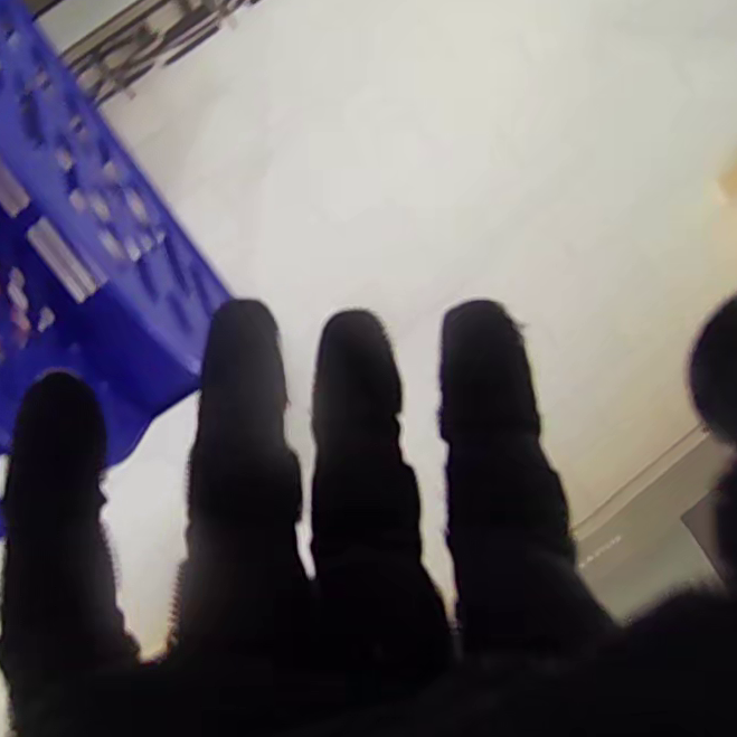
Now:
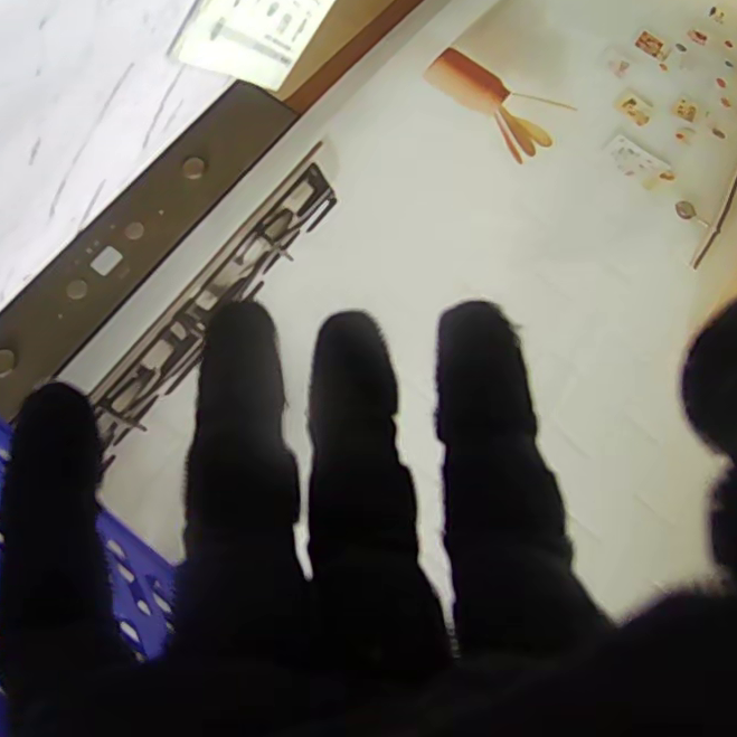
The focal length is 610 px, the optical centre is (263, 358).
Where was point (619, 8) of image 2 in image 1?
out of view
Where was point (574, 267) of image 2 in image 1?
[641, 54]
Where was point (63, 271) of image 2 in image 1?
out of view
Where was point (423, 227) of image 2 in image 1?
out of view
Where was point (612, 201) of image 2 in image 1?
out of view
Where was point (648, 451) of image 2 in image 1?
[639, 269]
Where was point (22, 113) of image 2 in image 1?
out of view
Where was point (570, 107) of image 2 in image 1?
out of view
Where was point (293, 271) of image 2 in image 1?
out of view
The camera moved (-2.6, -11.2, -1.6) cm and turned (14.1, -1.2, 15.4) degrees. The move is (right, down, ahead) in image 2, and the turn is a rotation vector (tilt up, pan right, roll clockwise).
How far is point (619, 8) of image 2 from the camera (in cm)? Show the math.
Match in image 1: out of view, so can't triangulate
Depth ≈ 63.3 cm
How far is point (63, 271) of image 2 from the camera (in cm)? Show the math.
Match in image 1: out of view, so can't triangulate
Depth ≈ 48.2 cm
